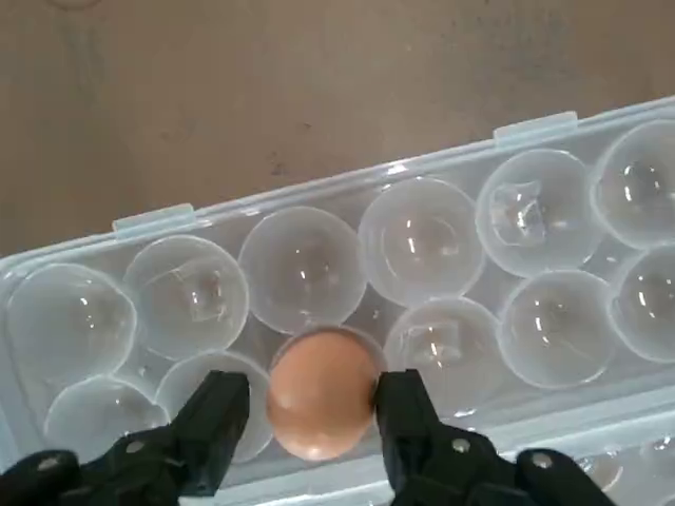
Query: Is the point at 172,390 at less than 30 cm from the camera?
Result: yes
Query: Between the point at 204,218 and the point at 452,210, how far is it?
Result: 9.6 cm
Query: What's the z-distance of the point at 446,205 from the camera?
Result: 16.0 cm
